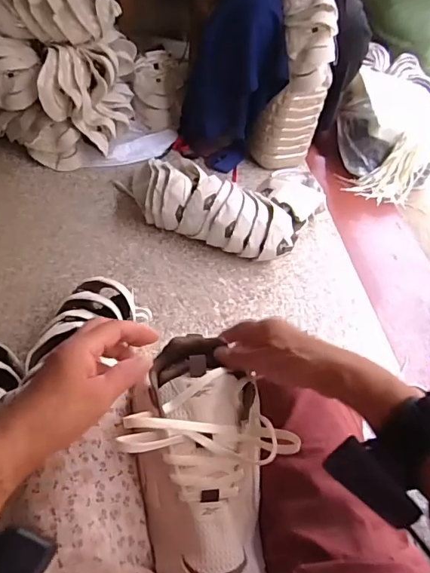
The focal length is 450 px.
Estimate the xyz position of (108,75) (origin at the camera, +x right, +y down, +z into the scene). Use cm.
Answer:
(-30.2, -59.8, 129.1)

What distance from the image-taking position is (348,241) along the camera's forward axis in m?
1.26

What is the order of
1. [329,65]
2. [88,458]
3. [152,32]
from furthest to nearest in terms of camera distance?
1. [152,32]
2. [329,65]
3. [88,458]

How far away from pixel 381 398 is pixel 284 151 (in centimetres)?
115.9

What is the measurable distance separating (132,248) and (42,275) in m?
0.23

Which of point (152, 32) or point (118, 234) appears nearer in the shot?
point (118, 234)

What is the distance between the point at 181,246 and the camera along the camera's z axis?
117.2 cm

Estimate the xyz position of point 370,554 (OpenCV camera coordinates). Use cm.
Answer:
(12.9, 22.2, 37.3)

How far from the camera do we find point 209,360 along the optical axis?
44.7 cm

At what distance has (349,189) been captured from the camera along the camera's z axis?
144.3cm

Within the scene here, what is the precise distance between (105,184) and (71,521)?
1077mm

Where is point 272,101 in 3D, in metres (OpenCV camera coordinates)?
(0.157, -0.506, 1.262)

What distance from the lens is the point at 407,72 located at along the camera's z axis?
183.4 cm

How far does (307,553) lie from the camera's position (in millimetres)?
376

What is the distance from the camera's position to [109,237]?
116.7 centimetres

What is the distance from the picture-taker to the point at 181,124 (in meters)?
1.49

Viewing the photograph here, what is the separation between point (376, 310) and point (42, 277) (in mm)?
804

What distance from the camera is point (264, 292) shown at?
1099mm

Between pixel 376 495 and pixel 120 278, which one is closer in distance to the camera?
pixel 376 495

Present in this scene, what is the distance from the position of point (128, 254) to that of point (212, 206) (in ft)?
0.80

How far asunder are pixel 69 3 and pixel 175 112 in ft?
1.48

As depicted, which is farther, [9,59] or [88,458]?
[9,59]

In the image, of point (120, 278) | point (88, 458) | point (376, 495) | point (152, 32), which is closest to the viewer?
point (376, 495)
